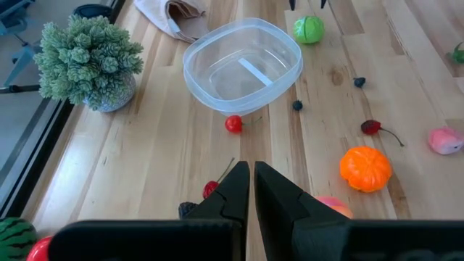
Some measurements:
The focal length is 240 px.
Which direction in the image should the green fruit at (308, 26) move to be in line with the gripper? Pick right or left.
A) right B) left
B)
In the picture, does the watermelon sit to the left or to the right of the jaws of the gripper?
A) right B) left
B)
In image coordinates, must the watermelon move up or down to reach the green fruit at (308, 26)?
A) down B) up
B)
